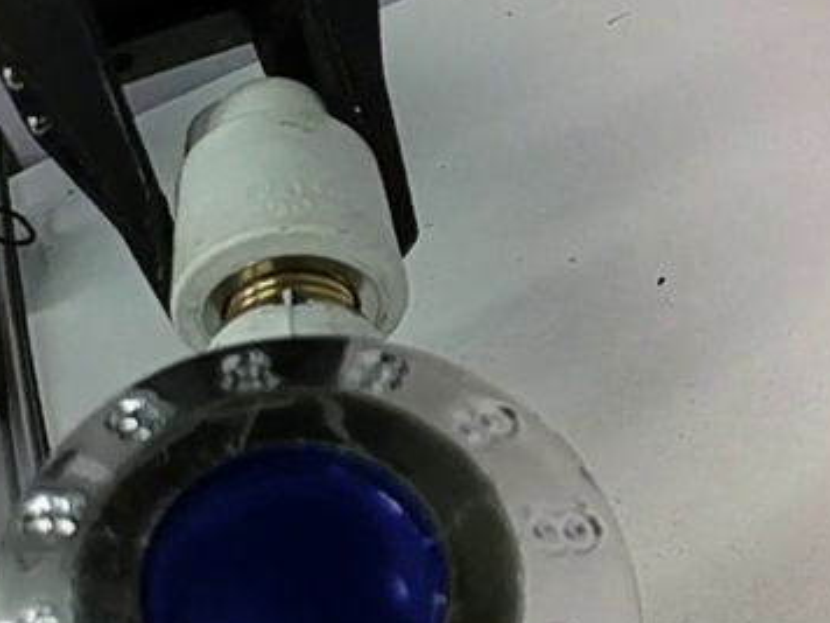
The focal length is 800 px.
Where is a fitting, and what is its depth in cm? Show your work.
Location: (283, 218)
Endpoints: (176, 220), (388, 202)
Size in the image = sqrt((388 - 176)^2 + (220 - 202)^2) = 213 px
Physical size: about 3.4 cm
Depth = focal length * physical size / size in the image = 800 * 3.4 / 213 = 12.8 cm
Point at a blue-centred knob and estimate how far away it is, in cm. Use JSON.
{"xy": [306, 579], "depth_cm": 7.1}
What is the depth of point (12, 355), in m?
0.500
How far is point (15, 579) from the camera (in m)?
0.072
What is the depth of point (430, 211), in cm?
51.6
